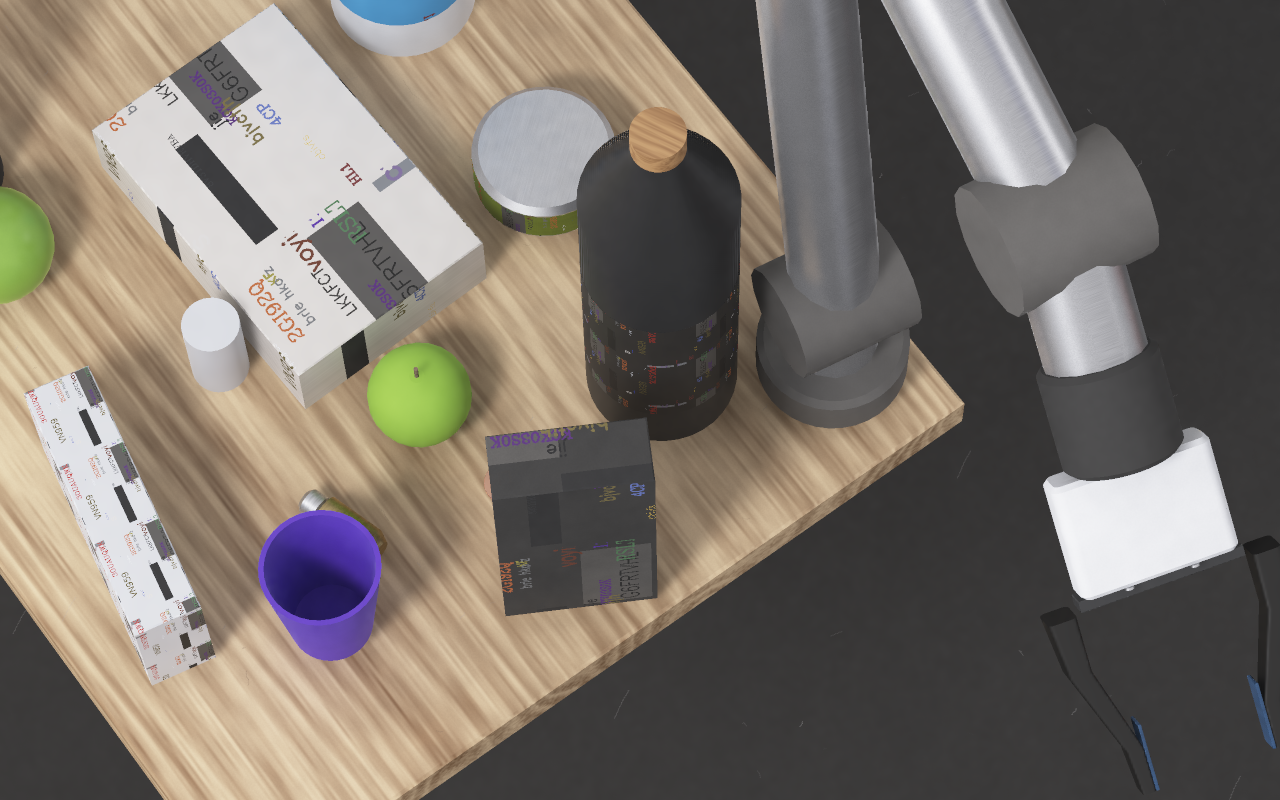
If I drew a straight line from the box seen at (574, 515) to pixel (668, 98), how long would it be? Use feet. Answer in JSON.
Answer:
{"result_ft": 1.2}
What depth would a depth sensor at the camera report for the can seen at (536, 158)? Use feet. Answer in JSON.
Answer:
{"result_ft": 8.4}
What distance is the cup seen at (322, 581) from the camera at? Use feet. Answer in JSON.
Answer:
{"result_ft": 8.2}
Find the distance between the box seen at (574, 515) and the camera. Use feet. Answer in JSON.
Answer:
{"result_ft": 7.7}
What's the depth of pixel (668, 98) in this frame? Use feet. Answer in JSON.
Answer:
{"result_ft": 8.6}
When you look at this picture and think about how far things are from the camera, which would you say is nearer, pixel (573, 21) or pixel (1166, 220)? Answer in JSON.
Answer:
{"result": "pixel (573, 21)"}
